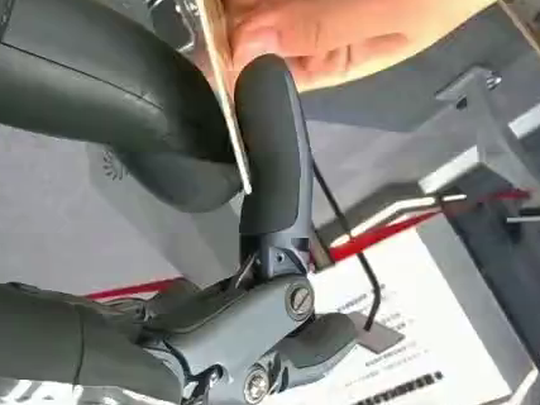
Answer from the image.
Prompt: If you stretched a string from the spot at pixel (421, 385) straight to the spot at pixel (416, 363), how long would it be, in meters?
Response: about 0.21 m

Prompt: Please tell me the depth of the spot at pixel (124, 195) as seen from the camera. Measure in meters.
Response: about 1.22 m

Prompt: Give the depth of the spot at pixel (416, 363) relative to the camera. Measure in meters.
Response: about 5.45 m

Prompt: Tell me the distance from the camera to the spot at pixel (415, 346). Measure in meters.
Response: about 5.45 m

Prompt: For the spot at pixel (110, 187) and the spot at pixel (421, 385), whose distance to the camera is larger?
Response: the spot at pixel (421, 385)

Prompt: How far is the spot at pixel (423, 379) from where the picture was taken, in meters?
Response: about 5.41 m

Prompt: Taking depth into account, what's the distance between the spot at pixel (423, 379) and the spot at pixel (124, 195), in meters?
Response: about 4.89 m

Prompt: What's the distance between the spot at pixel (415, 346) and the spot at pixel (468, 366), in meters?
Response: about 0.51 m

